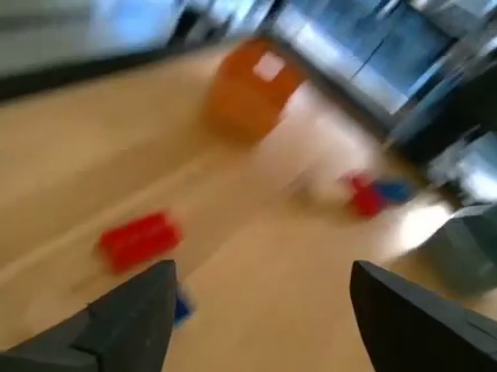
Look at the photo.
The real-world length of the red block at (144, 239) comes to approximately 2.4 inches.
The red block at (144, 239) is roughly 1.3 inches across.
